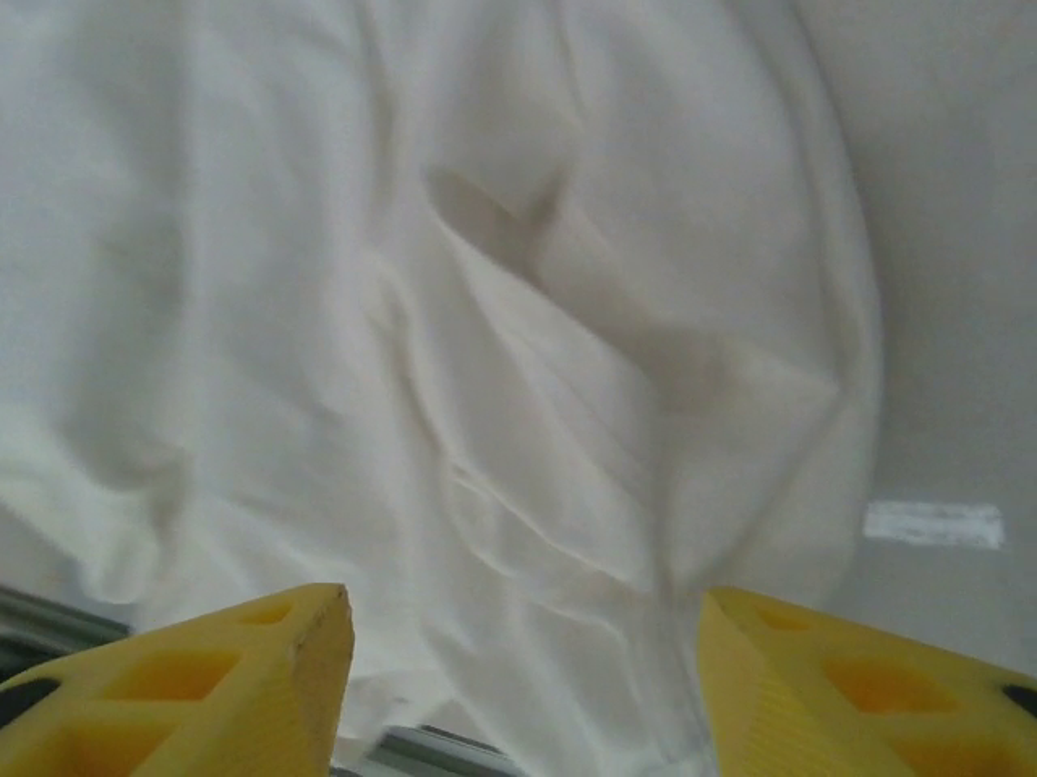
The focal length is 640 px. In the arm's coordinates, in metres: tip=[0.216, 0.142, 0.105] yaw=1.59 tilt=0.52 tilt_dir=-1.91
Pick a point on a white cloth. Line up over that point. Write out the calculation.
White cloth: pixel (465, 311)
Going straight down, the gripper lands at: (668, 448)
Gap right in the picture ≈ -0.047 m
Gap up in the picture ≈ 0.033 m
Picture right, in the arm's axes = (cos(yaw), sin(yaw)) = (cos(1.59), sin(1.59)) = (-0.019, 1.000)
Picture up, in the arm's axes = (-sin(yaw), cos(yaw)) = (-1.000, -0.019)
Move = gap right · picture right + gap up · picture up = -0.047 · (-0.019, 1.000) + 0.033 · (-1.000, -0.019) = (-0.032, -0.048) m
Goal = tip + move = (0.216, 0.142) + (-0.032, -0.048) = (0.184, 0.094) m
Distance to move = √((-0.032)² + (-0.048)²) = 0.058 m
Lined up to begin with (within 0.02 m)? 0.058 ≥ 0.02, so no
